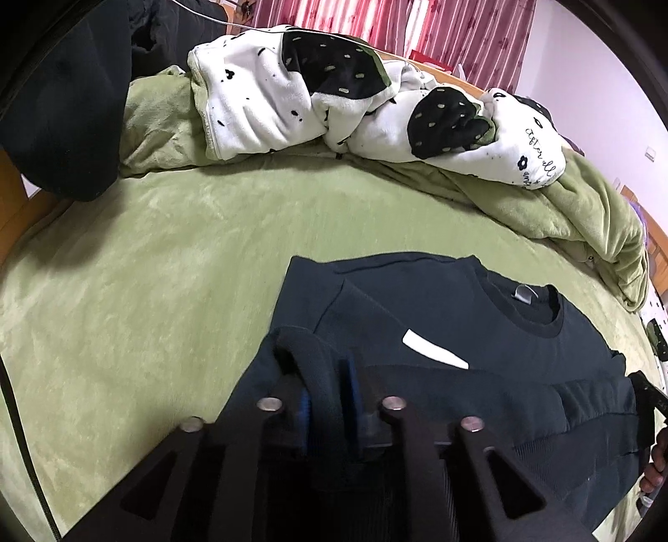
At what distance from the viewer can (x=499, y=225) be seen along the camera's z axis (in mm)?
385

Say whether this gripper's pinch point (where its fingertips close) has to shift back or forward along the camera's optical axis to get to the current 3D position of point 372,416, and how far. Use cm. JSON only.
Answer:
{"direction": "back", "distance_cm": 5.8}

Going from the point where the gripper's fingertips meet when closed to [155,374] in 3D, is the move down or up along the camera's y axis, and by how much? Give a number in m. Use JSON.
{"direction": "down", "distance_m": 0.021}

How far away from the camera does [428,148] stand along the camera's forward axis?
325 mm

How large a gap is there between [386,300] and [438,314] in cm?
4.8

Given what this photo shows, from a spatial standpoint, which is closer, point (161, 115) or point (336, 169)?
point (161, 115)

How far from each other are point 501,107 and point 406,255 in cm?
34.5

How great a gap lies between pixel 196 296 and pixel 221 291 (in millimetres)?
21

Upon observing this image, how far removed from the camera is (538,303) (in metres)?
0.255

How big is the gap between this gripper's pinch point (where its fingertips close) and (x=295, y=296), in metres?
0.058

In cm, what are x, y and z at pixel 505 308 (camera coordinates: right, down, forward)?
(18.4, 1.9, 22.2)

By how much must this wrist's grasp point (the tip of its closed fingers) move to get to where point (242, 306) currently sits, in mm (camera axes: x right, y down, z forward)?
(-65, -22, 54)

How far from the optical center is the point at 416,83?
305mm

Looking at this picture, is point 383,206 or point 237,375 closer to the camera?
point 237,375

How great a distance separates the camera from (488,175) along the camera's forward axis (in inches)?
13.03

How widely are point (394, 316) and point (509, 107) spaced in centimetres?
42.7

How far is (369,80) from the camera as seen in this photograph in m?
0.264

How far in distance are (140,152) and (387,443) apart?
0.446 m

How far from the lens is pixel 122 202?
242 mm

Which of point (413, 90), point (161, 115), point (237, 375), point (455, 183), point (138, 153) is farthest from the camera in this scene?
point (455, 183)

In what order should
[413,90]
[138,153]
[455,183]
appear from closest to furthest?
[138,153]
[413,90]
[455,183]

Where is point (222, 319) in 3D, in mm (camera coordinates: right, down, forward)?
(-77, 21, 173)

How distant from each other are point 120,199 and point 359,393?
37.0cm

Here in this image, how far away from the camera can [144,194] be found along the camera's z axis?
260 mm

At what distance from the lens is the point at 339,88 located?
25.4 centimetres

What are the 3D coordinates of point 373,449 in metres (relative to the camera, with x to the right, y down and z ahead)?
(0.012, 0.045, 0.062)

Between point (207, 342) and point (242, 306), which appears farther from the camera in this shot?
point (242, 306)
